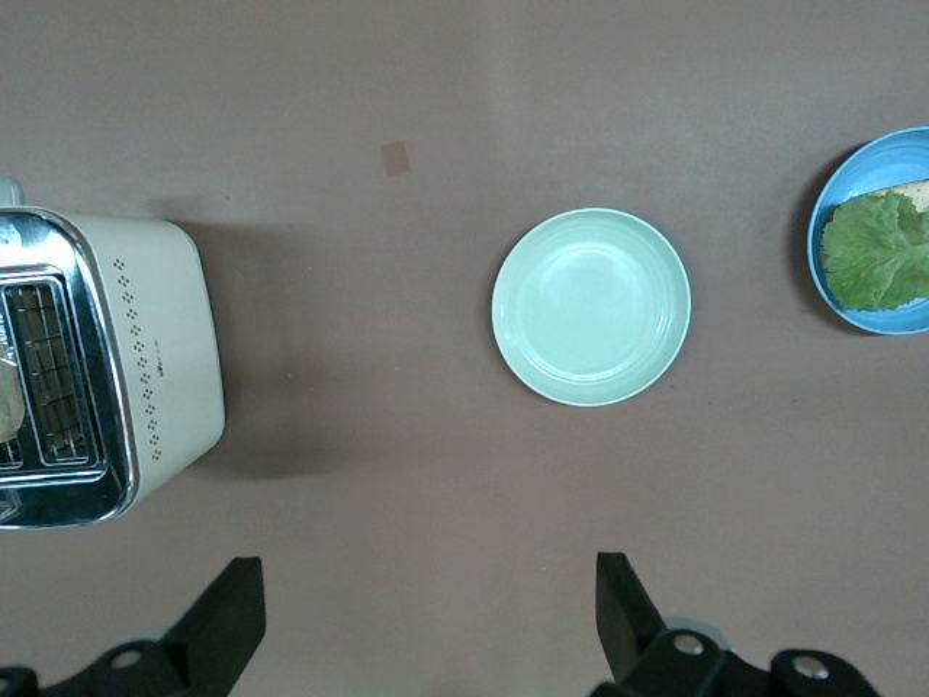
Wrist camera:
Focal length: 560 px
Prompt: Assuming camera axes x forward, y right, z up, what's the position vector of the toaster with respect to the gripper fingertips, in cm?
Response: (25.3, -26.0, 7.5)

